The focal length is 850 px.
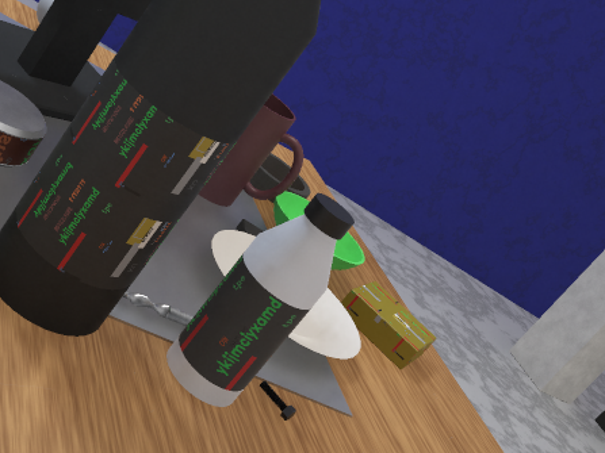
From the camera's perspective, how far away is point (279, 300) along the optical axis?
1.751 feet

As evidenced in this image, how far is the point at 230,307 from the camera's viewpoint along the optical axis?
54.2cm

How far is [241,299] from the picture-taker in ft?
1.768

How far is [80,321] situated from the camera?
1.692ft

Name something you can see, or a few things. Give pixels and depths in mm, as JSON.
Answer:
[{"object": "bottle", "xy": [169, 107], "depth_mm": 456}, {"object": "box", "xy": [387, 323], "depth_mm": 833}]

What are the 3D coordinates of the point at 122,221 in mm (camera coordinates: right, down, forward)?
(-103, -3, 483)

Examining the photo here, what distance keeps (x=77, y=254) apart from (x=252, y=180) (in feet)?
1.646

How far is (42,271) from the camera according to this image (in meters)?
0.492

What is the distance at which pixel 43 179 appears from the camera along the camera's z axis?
1.617ft

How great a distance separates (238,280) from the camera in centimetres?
54.2

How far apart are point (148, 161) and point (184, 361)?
0.504ft

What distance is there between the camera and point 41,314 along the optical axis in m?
0.502

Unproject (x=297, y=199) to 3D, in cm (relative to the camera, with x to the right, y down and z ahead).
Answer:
(-0.6, -3.0, 95.0)
